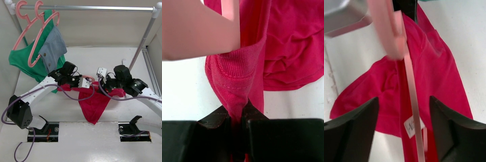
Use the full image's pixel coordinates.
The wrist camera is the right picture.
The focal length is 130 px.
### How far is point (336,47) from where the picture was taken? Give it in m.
Approximately 0.369 m.

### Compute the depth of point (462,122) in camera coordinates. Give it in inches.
The depth is 2.9 in.

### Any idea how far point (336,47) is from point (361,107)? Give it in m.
I'd say 0.322 m.

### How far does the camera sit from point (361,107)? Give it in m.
Looks like 0.109 m.

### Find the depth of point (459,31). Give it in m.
It's 0.373 m away.

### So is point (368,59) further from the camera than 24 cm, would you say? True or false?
True.

